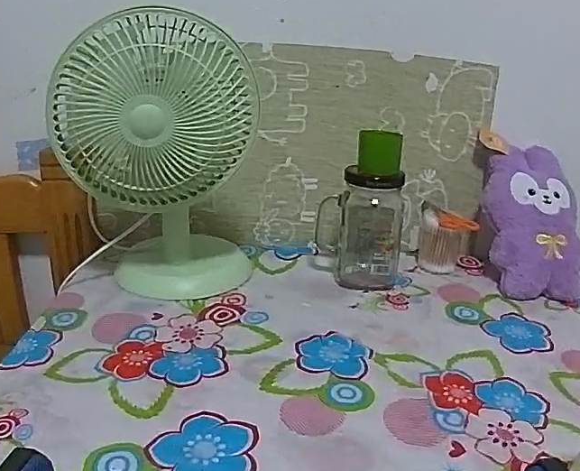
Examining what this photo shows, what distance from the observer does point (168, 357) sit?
50.7cm

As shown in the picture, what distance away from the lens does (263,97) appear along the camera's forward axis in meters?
0.735

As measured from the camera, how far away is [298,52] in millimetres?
716

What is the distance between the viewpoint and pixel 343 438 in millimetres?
408

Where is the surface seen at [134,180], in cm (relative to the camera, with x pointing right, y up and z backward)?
(-15.5, 5.6, -54.2)

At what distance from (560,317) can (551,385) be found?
167mm

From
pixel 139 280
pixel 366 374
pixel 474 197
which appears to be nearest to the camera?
pixel 366 374

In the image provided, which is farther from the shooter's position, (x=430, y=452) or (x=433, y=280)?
(x=433, y=280)

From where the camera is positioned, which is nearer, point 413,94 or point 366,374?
point 366,374

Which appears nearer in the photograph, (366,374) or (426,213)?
(366,374)

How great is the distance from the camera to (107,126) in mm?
514

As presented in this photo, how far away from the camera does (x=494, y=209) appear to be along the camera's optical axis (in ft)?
2.300

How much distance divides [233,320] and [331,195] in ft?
0.892

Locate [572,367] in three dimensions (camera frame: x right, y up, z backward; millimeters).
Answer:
(293, -130, -510)

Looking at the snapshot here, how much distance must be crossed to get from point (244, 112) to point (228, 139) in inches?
1.24

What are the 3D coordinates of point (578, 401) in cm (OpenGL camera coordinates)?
(27.1, -14.9, -45.2)

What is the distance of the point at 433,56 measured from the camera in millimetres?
715

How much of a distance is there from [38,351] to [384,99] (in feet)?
1.754

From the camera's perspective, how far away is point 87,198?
748 millimetres

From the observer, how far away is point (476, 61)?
2.348 ft

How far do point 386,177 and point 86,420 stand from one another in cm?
41.5

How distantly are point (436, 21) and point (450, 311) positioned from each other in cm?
38.9

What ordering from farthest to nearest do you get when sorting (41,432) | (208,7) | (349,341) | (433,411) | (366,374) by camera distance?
1. (208,7)
2. (349,341)
3. (366,374)
4. (433,411)
5. (41,432)
